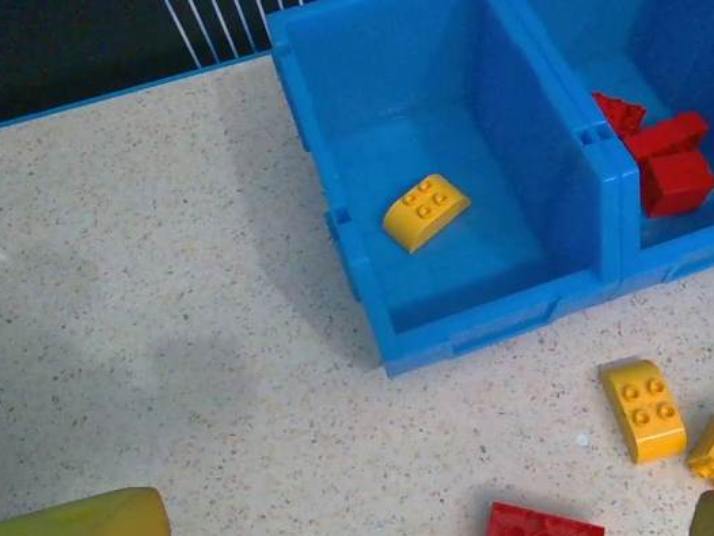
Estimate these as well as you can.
Prompt: Which is nearer the left edge of the frame, the small yellow lego at (435, 202) or the yellow block at (637, 390)?
Response: the small yellow lego

Prompt: Would it be a mistake to describe the yellow block at (637, 390) as being to the left of the small yellow lego at (435, 202) in this photo?
Response: yes

Prompt: With a dark bar growing down from the image's top, would the small yellow lego at (435, 202) stay uncovered longer than the yellow block at (637, 390)?
Response: no

